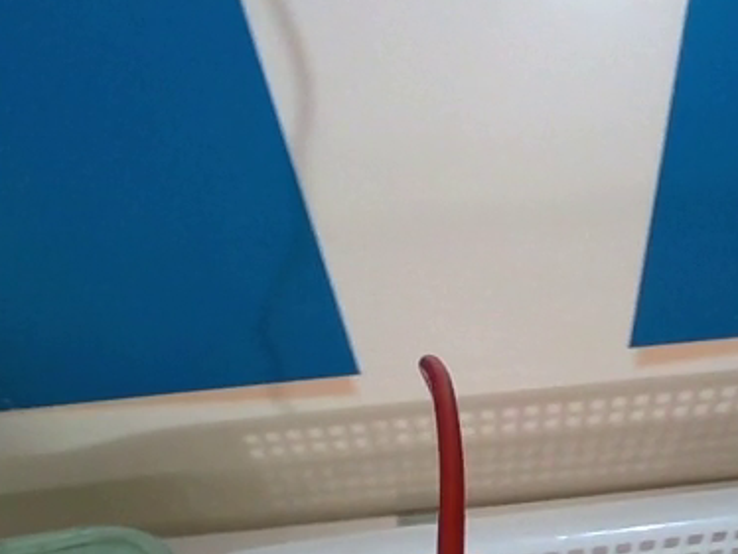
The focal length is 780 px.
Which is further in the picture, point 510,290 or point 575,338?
point 575,338

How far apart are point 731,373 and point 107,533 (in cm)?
30.7

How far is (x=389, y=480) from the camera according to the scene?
433 millimetres

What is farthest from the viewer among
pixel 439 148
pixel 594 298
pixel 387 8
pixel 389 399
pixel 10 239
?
pixel 389 399

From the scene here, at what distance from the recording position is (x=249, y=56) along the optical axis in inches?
9.12

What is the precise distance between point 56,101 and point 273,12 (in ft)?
0.24

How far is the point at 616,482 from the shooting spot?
44.2cm

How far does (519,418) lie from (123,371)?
190 mm

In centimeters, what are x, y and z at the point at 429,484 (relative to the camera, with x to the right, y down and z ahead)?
(3.5, 11.9, 43.9)

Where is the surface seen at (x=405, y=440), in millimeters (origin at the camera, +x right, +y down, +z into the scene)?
(19, 86, 401)

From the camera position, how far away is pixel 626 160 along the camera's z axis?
0.851 feet

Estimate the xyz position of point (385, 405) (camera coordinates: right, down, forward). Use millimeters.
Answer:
(9, 63, 376)

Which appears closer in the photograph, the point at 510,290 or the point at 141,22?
the point at 141,22

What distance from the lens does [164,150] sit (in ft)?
0.85

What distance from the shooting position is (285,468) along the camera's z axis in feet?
1.39

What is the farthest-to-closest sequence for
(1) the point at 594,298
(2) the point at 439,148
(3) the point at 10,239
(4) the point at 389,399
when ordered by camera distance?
(4) the point at 389,399 → (1) the point at 594,298 → (3) the point at 10,239 → (2) the point at 439,148

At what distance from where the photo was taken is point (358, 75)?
23.6cm

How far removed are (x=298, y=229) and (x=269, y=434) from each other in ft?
0.49

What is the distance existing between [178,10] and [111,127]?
4.8 centimetres

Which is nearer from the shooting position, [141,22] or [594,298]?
[141,22]

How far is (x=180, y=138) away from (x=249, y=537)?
0.29m

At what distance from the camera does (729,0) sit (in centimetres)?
21.5

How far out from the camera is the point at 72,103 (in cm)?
24.5
